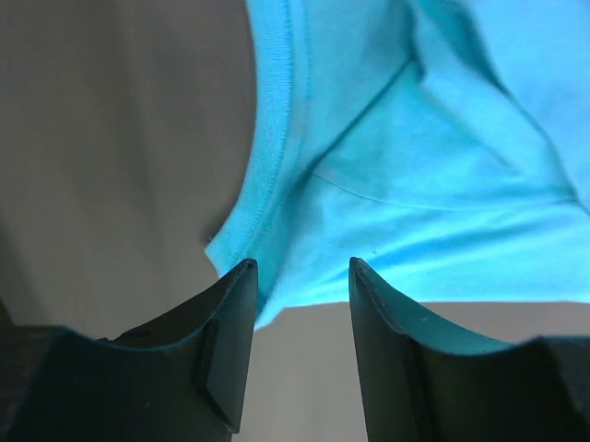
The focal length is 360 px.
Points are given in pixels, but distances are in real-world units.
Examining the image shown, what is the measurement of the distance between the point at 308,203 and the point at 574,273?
168 mm

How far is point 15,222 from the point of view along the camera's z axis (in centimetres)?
17.4

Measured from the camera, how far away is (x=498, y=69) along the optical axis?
0.461 ft

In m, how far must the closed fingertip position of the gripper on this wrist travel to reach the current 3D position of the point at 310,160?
0.048

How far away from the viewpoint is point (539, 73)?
14.2 centimetres

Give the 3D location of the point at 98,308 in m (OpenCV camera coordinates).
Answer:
(-0.117, 0.050, 0.208)

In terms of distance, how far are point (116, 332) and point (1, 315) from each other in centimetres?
6.2

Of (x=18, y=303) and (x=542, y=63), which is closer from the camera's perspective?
(x=542, y=63)

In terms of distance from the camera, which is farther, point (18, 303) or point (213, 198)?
point (18, 303)

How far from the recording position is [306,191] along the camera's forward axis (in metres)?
0.170

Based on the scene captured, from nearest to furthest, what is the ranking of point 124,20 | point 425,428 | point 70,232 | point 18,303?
point 425,428 → point 124,20 → point 70,232 → point 18,303

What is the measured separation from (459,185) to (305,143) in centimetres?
7.7

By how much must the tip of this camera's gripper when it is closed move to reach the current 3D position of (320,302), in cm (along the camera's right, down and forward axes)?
(1.1, 2.8, 6.0)

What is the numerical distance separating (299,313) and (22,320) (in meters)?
0.163

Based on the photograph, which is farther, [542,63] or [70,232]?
[70,232]

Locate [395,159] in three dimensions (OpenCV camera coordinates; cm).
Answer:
(4.3, -2.8, 16.1)

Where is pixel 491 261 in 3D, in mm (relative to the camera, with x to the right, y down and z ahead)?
(107, 22, 199)

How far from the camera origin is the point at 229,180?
170 millimetres

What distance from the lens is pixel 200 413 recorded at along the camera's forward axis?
2.89 inches

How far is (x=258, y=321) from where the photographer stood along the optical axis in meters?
0.211

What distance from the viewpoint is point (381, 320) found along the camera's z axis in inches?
3.47

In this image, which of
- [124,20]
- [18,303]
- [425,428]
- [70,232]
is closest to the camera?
[425,428]

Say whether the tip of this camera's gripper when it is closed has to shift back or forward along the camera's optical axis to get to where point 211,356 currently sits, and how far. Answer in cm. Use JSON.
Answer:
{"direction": "back", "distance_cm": 6.9}

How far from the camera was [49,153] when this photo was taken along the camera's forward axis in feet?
0.517

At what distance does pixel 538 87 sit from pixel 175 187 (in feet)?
0.535

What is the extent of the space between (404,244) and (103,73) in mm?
158

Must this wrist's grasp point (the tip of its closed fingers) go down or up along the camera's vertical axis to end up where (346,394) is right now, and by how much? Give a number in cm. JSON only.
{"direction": "down", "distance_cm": 11.1}
